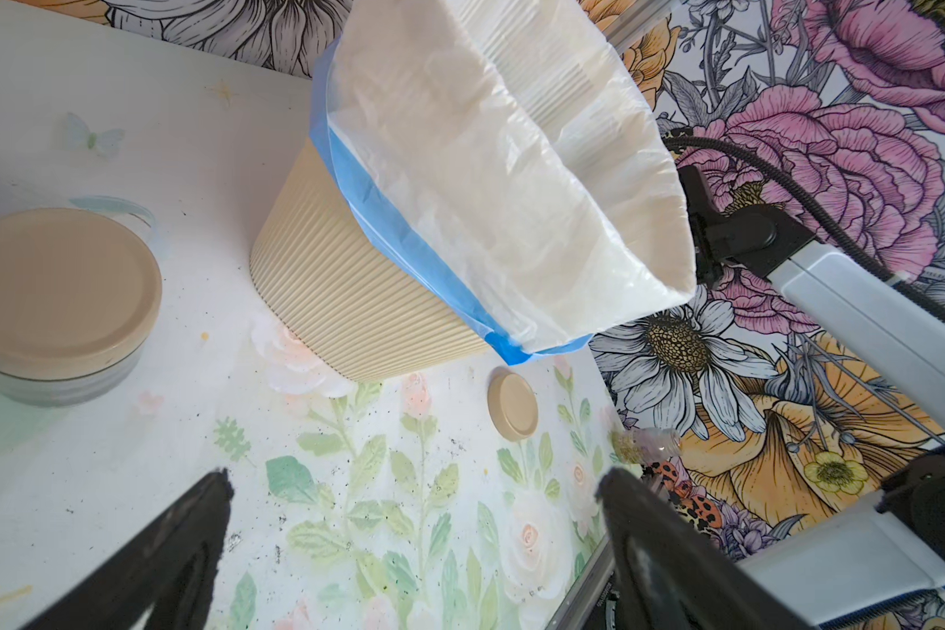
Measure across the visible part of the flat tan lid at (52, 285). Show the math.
Physical size ≈ 8.2 cm
Opposite edges: (52, 209), (52, 379)
Size in the image = 379 - 209 = 170 px
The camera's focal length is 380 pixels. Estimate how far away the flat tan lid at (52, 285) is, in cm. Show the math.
Distance from the camera = focal length × physical size / size in the image = 380 × 8.2 / 170 = 18.3 cm
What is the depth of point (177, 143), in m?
0.372
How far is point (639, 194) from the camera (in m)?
0.313
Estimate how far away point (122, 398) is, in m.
0.274
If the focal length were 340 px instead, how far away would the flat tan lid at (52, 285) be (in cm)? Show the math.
Distance from the camera = focal length × physical size / size in the image = 340 × 8.2 / 170 = 16.4 cm
